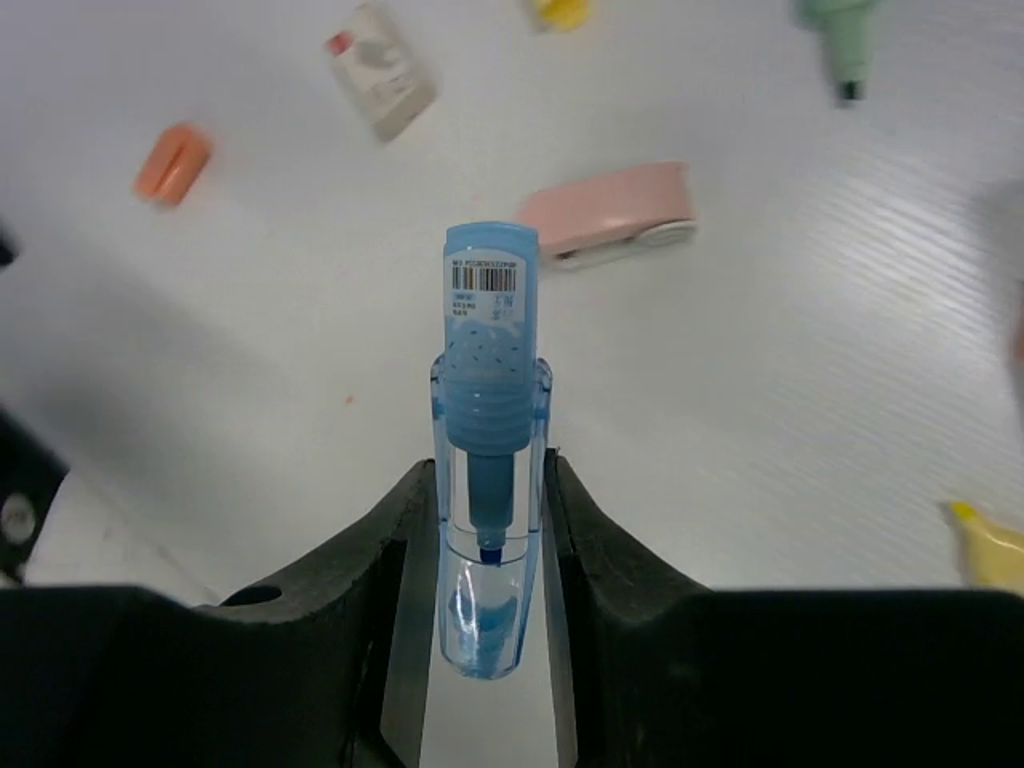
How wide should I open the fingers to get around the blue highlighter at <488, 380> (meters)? 0.024 m
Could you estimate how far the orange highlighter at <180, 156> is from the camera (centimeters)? 33.4 cm
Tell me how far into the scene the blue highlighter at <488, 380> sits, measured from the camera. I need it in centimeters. 13.2 cm
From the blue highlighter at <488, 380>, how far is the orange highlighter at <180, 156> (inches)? 11.5 in
